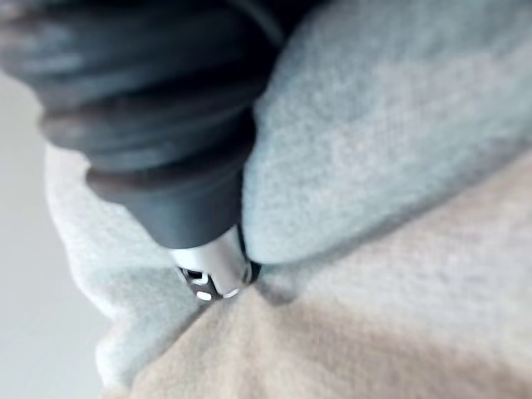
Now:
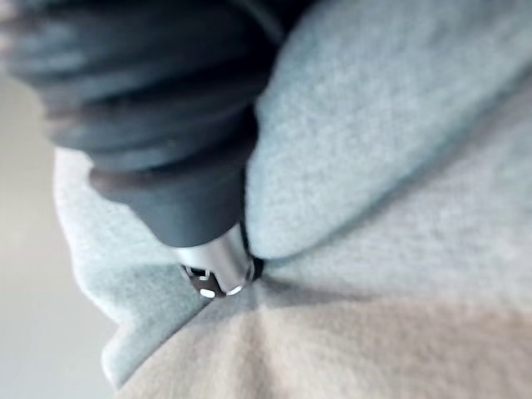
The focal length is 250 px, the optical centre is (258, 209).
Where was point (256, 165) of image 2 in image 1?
moved
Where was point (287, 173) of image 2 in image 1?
moved
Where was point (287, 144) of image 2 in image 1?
moved
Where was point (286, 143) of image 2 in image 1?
moved
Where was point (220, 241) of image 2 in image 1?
moved
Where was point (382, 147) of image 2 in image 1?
moved
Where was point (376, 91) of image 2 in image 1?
moved
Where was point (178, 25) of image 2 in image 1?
on the gripper
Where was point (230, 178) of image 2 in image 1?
on the gripper
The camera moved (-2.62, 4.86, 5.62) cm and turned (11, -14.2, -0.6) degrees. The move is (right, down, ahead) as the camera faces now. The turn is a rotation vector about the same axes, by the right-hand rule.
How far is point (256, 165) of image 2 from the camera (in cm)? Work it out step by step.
Same point in image 1: it moved, so can't triangulate
Estimated depth ≈ 6.8 cm
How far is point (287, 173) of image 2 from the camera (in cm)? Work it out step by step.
Same point in image 1: it moved, so can't triangulate
Estimated depth ≈ 6.6 cm
